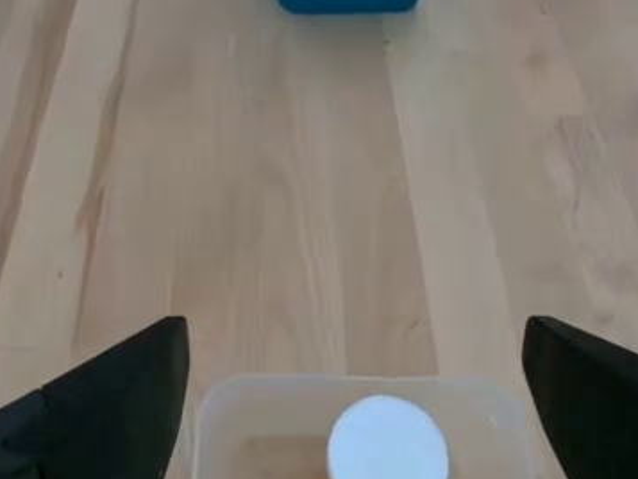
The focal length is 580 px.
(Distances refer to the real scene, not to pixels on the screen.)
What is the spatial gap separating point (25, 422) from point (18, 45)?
1.352ft

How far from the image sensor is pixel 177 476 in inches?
10.30

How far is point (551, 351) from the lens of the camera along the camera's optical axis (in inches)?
3.81

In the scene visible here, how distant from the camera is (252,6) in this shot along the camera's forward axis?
442 millimetres

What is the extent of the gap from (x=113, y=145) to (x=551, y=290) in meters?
0.276

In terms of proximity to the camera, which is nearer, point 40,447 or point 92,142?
point 40,447

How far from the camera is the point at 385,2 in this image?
1.434 ft

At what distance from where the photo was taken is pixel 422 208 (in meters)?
0.353

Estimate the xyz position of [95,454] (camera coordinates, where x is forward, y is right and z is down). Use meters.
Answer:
(0.068, -0.027, 0.026)

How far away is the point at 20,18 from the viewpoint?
1.359ft

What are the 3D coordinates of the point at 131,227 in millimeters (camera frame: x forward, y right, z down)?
(329, -108, -7)

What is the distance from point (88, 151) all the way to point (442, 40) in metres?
0.267

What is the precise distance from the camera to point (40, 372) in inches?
11.05

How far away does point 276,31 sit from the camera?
1.407 ft

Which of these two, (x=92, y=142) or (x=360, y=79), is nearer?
(x=92, y=142)

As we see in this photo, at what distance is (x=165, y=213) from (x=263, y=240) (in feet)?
0.198

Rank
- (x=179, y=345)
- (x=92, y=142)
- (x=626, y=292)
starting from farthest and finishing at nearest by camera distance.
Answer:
(x=92, y=142), (x=626, y=292), (x=179, y=345)

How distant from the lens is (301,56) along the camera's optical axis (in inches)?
16.37

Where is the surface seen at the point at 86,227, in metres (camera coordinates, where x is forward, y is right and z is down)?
(0.327, -0.134, -0.007)

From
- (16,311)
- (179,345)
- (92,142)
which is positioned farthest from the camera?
(92,142)

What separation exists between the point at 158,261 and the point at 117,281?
24 millimetres

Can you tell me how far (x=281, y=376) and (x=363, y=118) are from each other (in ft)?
0.607

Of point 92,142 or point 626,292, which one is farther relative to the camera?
point 92,142
